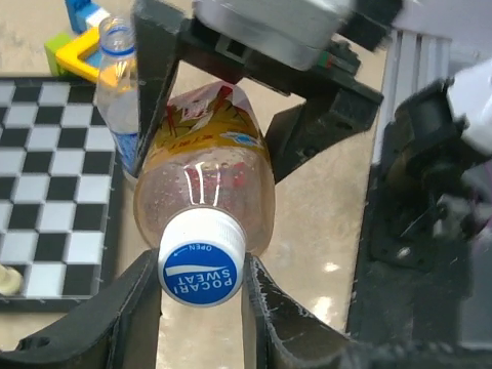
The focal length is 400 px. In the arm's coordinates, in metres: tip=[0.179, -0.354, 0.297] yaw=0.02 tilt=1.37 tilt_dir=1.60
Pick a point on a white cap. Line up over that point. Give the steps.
White cap: pixel (203, 241)
Going straight down, the gripper lands at: (200, 259)
Gap right in the image ≈ 0.002 m
Gap up in the image ≈ -0.003 m
Image right, in the arm's axes = (cos(yaw), sin(yaw)) = (cos(0.02), sin(0.02)) = (1.000, 0.020)
Image up, in the arm's axes = (-sin(yaw), cos(yaw)) = (-0.020, 1.000)
Move = gap right × image right + gap up × image up = 0.002 × (1.000, 0.020) + (-0.003) × (-0.020, 1.000) = (0.002, -0.003) m
New position = tip + move = (0.179, -0.354) + (0.002, -0.003) = (0.181, -0.357) m
Distance to move = √(0.002² + (-0.003)²) = 0.004 m
Already lined up (within 0.02 m)? 0.004 < 0.02, so yes
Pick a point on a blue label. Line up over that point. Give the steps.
Blue label: pixel (199, 275)
Going straight down, the gripper lands at: (200, 259)
Gap right in the image ≈ 0.000 m
Gap up in the image ≈ -0.011 m
Image right, in the arm's axes = (cos(yaw), sin(yaw)) = (cos(0.02), sin(0.02)) = (1.000, 0.020)
Image up, in the arm's axes = (-sin(yaw), cos(yaw)) = (-0.020, 1.000)
Move = gap right × image right + gap up × image up = 0.000 × (1.000, 0.020) + (-0.011) × (-0.020, 1.000) = (0.000, -0.011) m
New position = tip + move = (0.179, -0.354) + (0.000, -0.011) = (0.179, -0.365) m
Distance to move = √(0.000² + (-0.011)²) = 0.011 m
Already lined up (within 0.02 m)? 0.011 < 0.02, so yes
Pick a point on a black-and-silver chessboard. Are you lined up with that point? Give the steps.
Black-and-silver chessboard: pixel (26, 195)
Going straight down, the gripper lands at: (200, 259)
Gap right in the image ≈ -0.215 m
Gap up in the image ≈ 0.172 m
Image right, in the arm's axes = (cos(yaw), sin(yaw)) = (cos(0.02), sin(0.02)) = (1.000, 0.020)
Image up, in the arm's axes = (-sin(yaw), cos(yaw)) = (-0.020, 1.000)
Move = gap right × image right + gap up × image up = -0.215 × (1.000, 0.020) + 0.172 × (-0.020, 1.000) = (-0.218, 0.168) m
New position = tip + move = (0.179, -0.354) + (-0.218, 0.168) = (-0.039, -0.186) m
Distance to move = √((-0.218)² + 0.168²) = 0.275 m
Lined up (within 0.02 m)? 0.275 ≥ 0.02, so no
